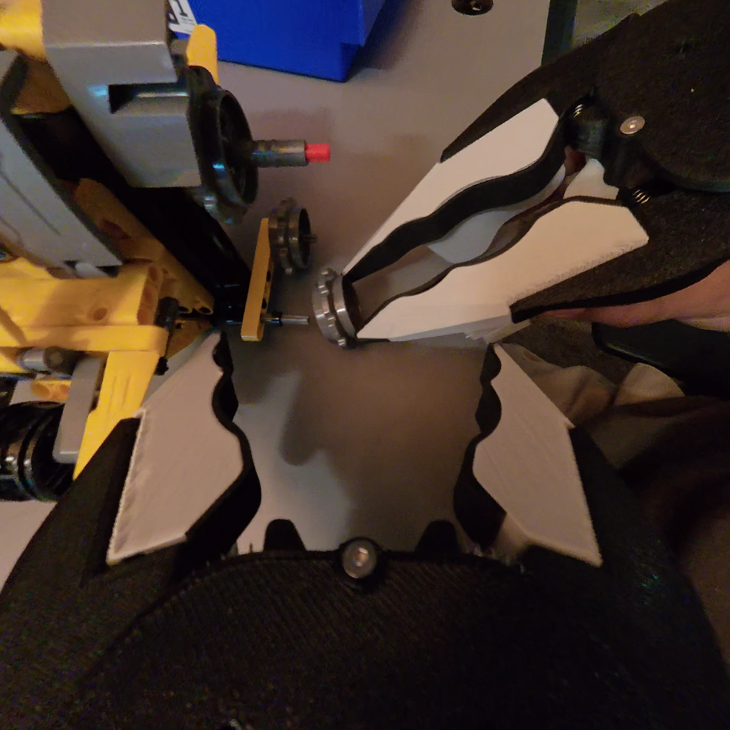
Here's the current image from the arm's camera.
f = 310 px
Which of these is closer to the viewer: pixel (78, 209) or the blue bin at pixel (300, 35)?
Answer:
pixel (78, 209)
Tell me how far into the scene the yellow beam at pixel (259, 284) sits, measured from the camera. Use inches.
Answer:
6.0 in
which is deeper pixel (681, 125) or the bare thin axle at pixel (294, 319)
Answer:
the bare thin axle at pixel (294, 319)
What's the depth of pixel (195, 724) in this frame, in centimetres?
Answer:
3.7 cm
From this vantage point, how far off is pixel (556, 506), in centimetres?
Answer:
6.4 cm
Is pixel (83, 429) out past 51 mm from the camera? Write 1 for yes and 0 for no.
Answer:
1
